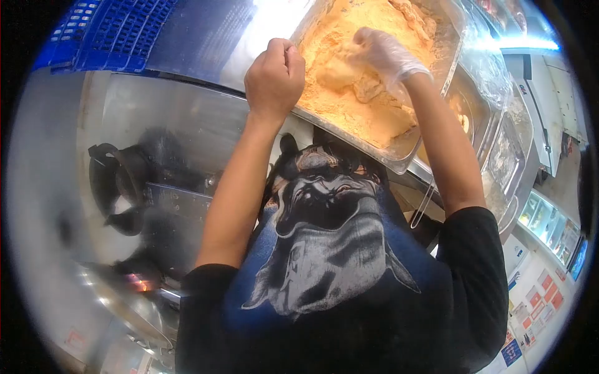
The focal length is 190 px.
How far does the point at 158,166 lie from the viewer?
48.6cm

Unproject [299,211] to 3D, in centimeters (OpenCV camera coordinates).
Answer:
(0.0, 2.2, 21.5)

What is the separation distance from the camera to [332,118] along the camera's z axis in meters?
0.40

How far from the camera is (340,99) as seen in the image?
1.277 ft

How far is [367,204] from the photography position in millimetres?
177

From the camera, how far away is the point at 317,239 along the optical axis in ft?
0.49

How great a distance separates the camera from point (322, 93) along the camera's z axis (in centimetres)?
38.9

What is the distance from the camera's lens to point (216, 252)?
0.26 meters

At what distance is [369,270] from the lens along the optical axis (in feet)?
0.32

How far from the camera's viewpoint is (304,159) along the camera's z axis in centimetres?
37.5
